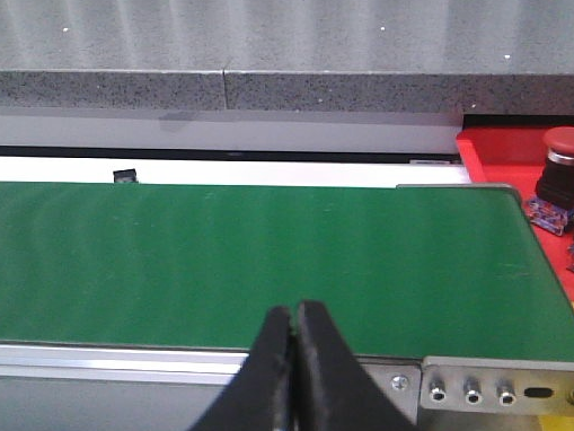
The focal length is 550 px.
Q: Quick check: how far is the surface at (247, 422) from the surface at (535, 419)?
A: About 22.7 centimetres
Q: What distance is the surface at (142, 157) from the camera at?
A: About 58.7 centimetres
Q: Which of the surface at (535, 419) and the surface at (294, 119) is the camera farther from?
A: The surface at (294, 119)
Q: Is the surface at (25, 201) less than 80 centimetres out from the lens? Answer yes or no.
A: Yes
